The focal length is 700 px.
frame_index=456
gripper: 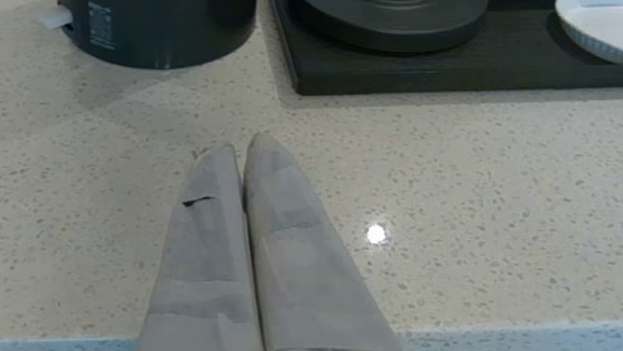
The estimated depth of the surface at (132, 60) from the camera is 45.2 cm.
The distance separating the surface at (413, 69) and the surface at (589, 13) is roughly 15.7 cm.
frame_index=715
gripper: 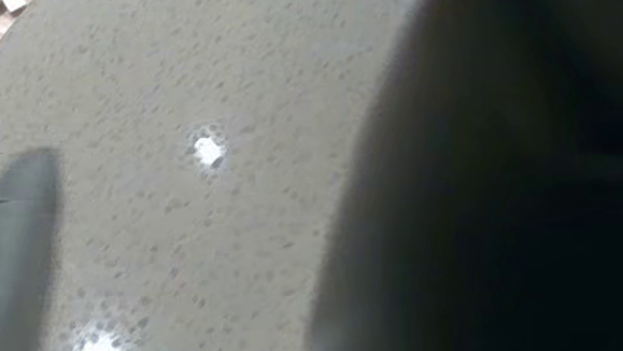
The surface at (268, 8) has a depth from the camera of 37.4 cm.
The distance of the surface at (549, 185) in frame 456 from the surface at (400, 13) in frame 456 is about 16.5 cm.
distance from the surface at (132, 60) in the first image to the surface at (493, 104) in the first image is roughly 23.3 cm
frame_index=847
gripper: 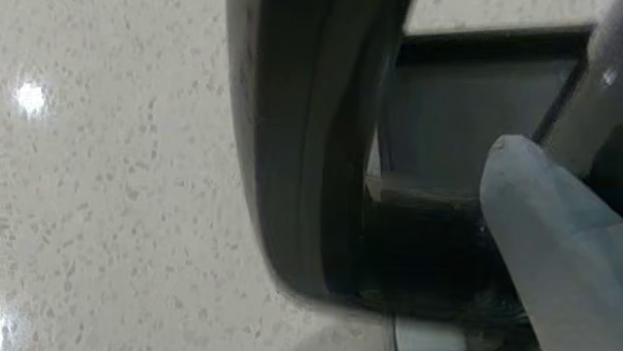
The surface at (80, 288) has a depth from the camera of 26.6 cm.
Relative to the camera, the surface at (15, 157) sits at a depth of 29.6 cm.
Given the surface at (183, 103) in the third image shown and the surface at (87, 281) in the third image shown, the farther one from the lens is the surface at (183, 103) in the third image shown.
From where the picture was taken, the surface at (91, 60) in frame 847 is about 32.1 cm away.
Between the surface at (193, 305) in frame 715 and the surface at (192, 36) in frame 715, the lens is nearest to the surface at (193, 305) in frame 715.
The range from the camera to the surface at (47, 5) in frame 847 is 34.0 cm.
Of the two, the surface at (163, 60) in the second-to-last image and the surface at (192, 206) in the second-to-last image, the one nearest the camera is the surface at (192, 206) in the second-to-last image.
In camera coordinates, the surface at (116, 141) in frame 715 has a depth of 31.6 cm.
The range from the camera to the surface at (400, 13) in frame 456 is 50.8 cm.
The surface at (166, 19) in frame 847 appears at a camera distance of 33.2 cm.
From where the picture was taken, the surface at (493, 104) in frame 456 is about 47.1 cm away.
